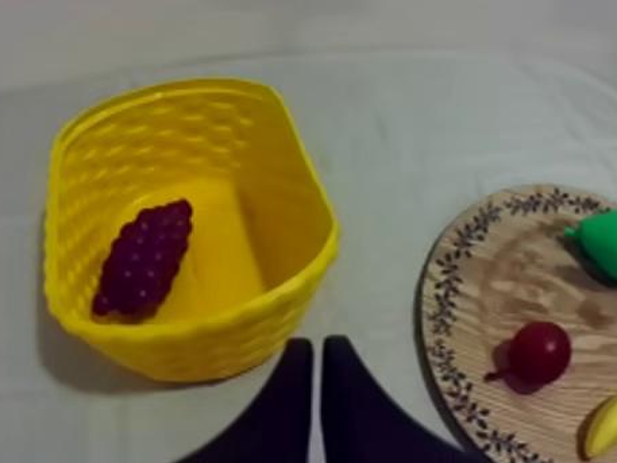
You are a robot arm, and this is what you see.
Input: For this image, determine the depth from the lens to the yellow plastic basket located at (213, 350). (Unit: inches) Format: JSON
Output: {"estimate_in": 12.4}
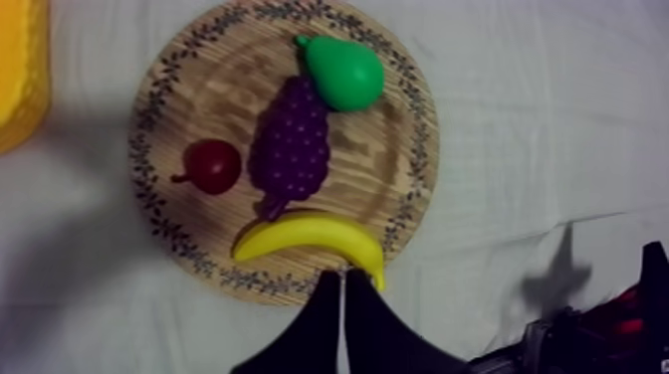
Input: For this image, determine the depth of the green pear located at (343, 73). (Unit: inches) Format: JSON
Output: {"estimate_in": 13.4}
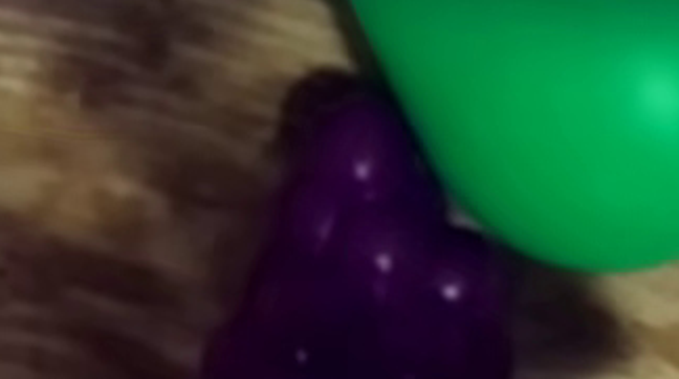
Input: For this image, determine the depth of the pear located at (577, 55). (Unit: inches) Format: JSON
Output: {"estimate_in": 4.3}
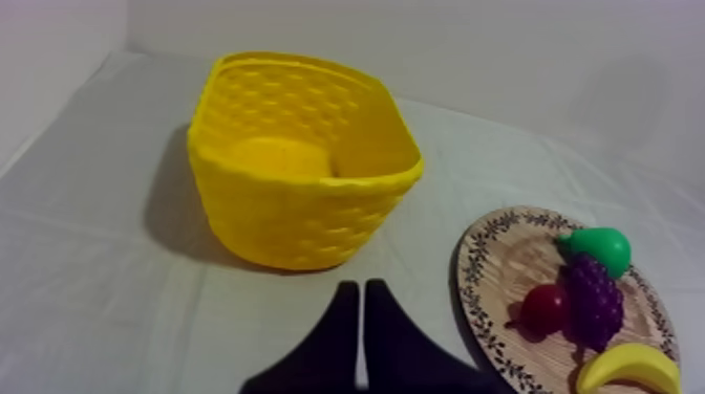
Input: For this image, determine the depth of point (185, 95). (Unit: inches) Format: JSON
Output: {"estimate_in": 21.1}
